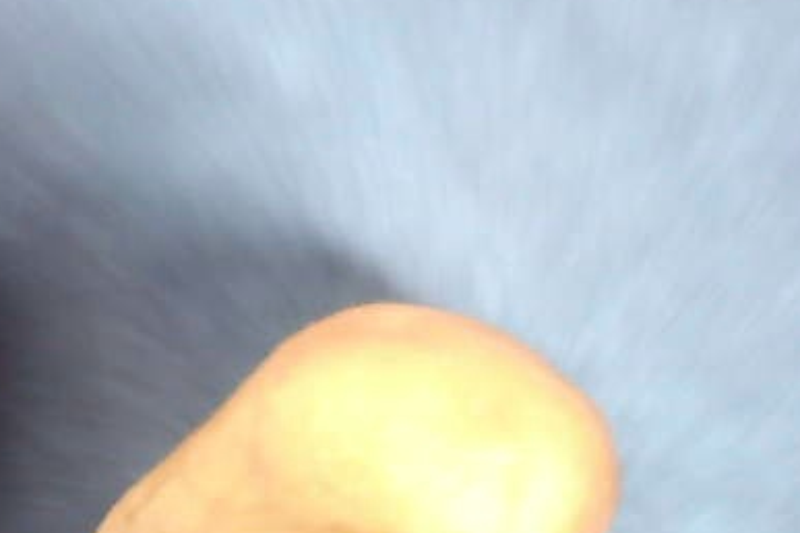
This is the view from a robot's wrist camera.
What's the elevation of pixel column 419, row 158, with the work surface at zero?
0 millimetres

